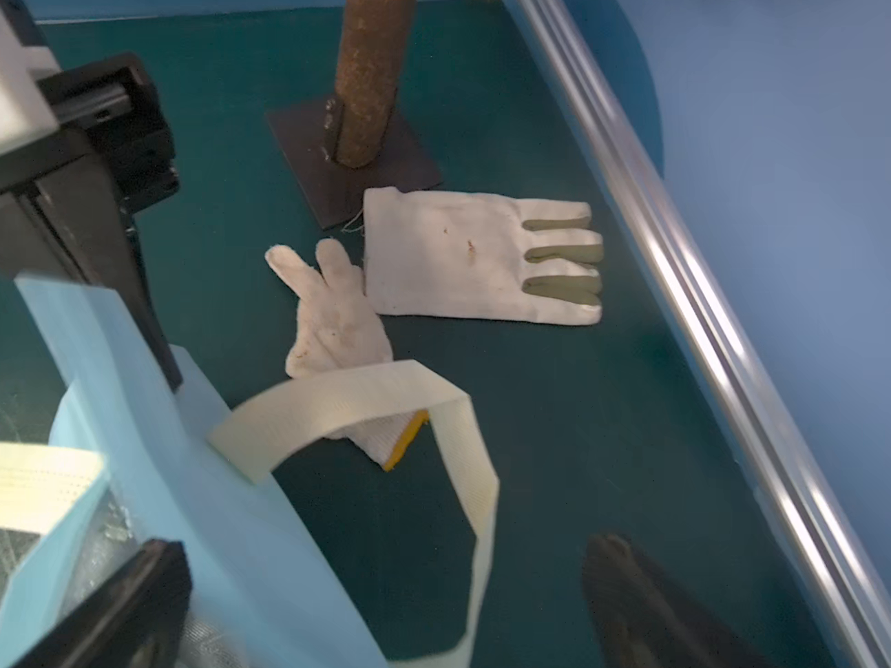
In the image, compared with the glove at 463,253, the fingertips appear lower.
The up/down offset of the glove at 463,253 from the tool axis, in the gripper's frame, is 72 millimeters down.
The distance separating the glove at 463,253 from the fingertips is 387 millimeters.
